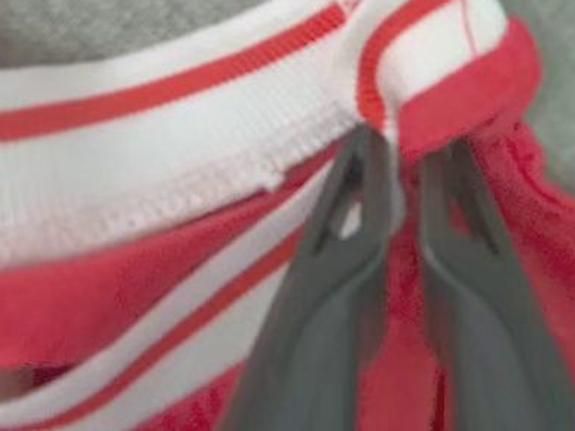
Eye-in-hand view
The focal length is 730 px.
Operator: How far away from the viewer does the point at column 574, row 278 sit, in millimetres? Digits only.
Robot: 94
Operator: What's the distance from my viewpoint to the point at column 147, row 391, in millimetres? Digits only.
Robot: 99
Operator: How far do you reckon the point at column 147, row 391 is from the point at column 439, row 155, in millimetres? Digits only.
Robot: 47
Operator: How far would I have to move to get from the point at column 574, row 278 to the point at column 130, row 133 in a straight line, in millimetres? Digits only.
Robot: 60
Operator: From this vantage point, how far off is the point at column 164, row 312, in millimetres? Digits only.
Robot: 96
